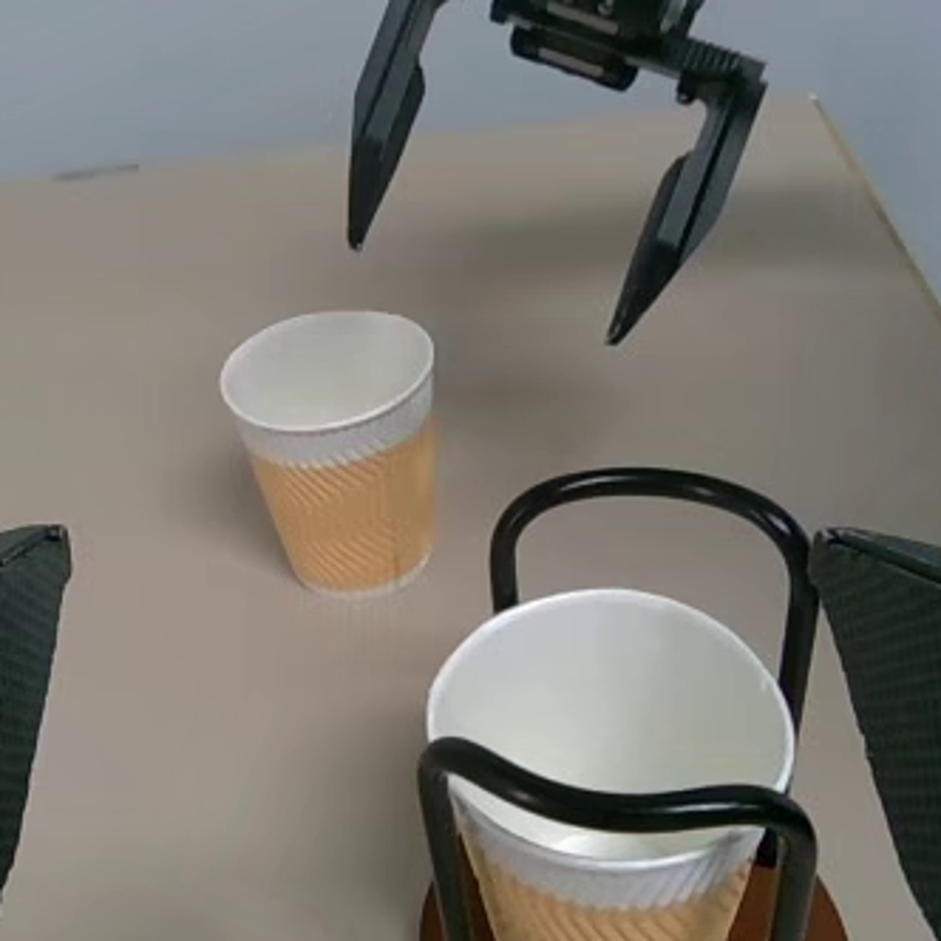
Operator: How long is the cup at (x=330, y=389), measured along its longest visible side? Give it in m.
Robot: ~0.097 meters.
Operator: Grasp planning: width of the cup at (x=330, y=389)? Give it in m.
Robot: ~0.058 meters.
